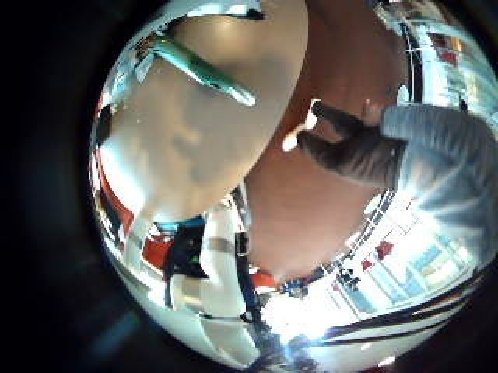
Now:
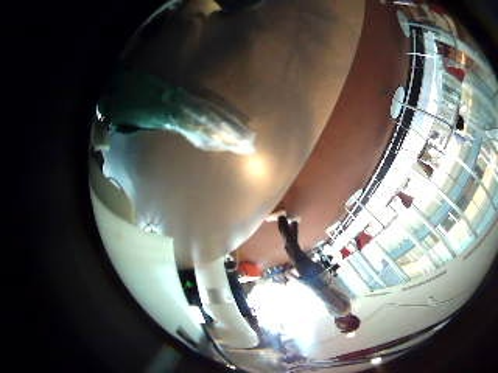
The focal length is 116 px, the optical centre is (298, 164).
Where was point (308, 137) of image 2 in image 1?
[284, 88]
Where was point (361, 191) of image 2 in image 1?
[380, 197]
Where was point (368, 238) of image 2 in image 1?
[389, 247]
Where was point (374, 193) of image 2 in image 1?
[393, 198]
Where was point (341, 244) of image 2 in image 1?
[362, 256]
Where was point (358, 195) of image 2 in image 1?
[378, 201]
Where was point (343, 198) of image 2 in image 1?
[361, 206]
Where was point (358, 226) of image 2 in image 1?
[379, 234]
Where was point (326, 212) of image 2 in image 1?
[344, 222]
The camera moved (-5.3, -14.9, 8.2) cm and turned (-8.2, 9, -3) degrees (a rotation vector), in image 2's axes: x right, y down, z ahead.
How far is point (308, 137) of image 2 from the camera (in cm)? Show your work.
Match in image 1: (284, 88)
Lens distortion: too large to triangulate
Depth ~ 8.2 cm
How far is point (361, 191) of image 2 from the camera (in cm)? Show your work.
Match in image 1: (380, 197)
Lens distortion: too large to triangulate
Depth ~ 271.6 cm
